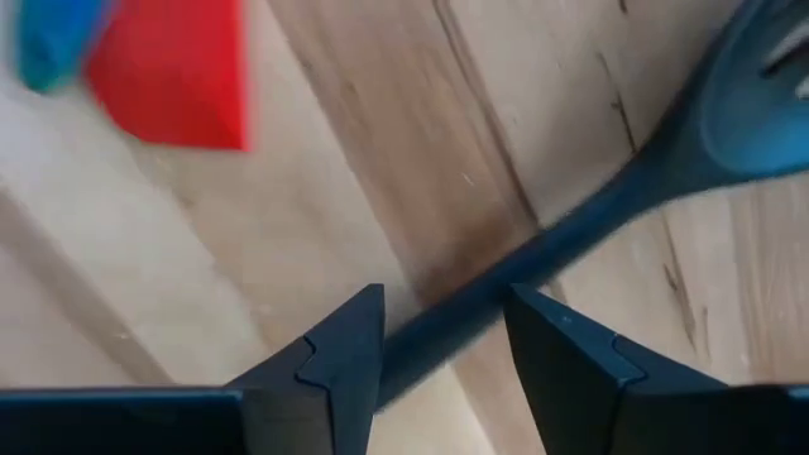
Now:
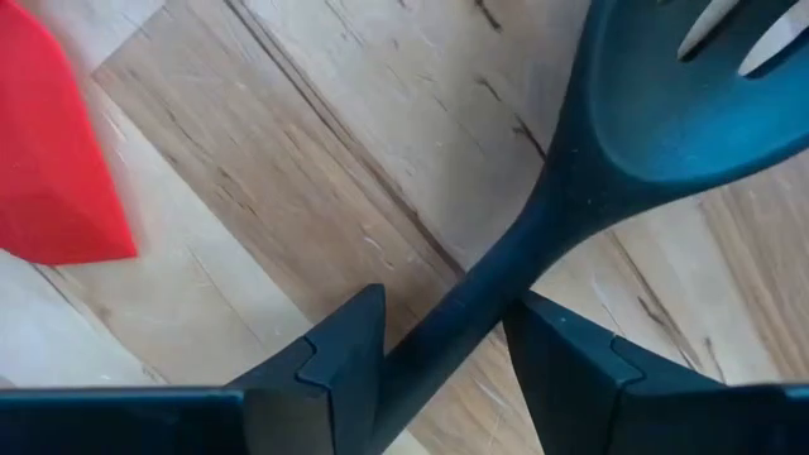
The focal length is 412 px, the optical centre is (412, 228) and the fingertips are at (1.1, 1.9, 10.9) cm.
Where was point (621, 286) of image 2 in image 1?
[654, 251]
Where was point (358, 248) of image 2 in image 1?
[453, 182]
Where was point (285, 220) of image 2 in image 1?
[395, 144]
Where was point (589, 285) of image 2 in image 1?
[630, 245]
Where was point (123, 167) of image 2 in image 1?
[256, 63]
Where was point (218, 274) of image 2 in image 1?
[317, 184]
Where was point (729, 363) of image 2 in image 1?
[715, 331]
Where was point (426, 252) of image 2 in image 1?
[510, 196]
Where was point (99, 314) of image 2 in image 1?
[182, 201]
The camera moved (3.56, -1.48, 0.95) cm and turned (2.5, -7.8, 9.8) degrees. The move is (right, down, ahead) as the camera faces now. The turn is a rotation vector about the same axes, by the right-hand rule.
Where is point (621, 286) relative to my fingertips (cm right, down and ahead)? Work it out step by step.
Match in image 1: (654, 251)
Lens distortion: small
Corrected for the turn = (654, 251) rotated by (-2.5, 7.8, -9.8) degrees = (739, 221)
Parallax in x = 739 - 621 = 118 px
Pixels from centre = 739 - 412 = 327 px
Depth = (focal length * move right - pixels from centre * move ahead) / parallax = (412 * 3.56 - 327 * 0.95) / 118 = (1466.72 - 310.65) / 118 = 1156.07 / 118 = 9.8 cm
Right of the camera = (x - centre x) * depth / focal length = (621 - 412) * 9.8 / 412 = 5.0 cm
Down from the camera = (y - centre y) * depth / focal length = (286 - 228) * 9.8 / 412 = 1.4 cm
From the fingertips = (right, down, depth) - fingertips = (5.0, 1.4, 9.8) - (1.1, 1.9, 10.9) = (3.9, -0.5, -1.1) cm
If I closed now, would that point be between the fingertips? maybe
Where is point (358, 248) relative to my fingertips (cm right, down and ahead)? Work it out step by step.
Match in image 1: (453, 182)
Lens distortion: small
Corrected for the turn = (453, 182) rotated by (-2.5, 7.8, -9.8) degrees = (503, 188)
Parallax in x = 503 - 358 = 145 px
Pixels from centre = 503 - 412 = 91 px
Depth = (focal length * move right - pixels from centre * move ahead) / parallax = (412 * 3.56 - 91 * 0.95) / 145 = (1466.72 - 86.45) / 145 = 1380.27 / 145 = 9.5 cm
Right of the camera = (x - centre x) * depth / focal length = (358 - 412) * 9.5 / 412 = -1.2 cm
Down from the camera = (y - centre y) * depth / focal length = (248 - 228) * 9.5 / 412 = 0.5 cm
From the fingertips = (right, down, depth) - fingertips = (-1.2, 0.5, 9.5) - (1.1, 1.9, 10.9) = (-2.3, -1.4, -1.4) cm
If I closed now, would that point be between the fingertips? maybe
